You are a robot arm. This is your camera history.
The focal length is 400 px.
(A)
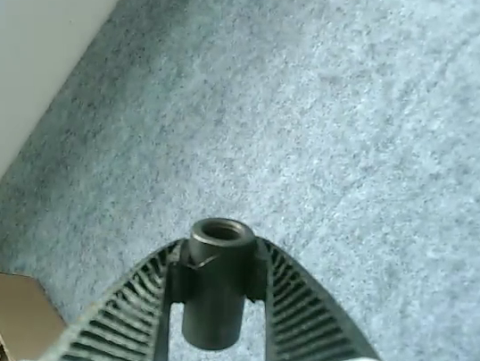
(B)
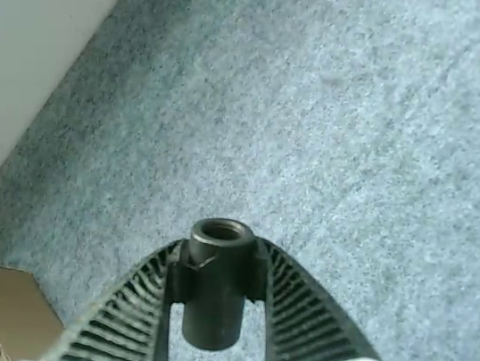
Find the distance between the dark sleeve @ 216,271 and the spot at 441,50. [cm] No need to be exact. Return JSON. {"answer_cm": 16}
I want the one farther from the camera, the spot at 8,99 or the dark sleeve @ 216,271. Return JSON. {"answer": "spot at 8,99"}
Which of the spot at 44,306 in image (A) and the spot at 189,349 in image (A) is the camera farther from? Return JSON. {"answer": "spot at 44,306 in image (A)"}
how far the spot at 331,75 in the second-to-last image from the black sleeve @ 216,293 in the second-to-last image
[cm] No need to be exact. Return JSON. {"answer_cm": 15}
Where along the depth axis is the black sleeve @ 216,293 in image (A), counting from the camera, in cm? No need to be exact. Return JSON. {"answer_cm": 11}
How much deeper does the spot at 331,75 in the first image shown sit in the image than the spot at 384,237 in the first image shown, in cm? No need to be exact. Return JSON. {"answer_cm": 4}
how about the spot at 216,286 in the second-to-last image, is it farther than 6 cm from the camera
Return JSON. {"answer": true}
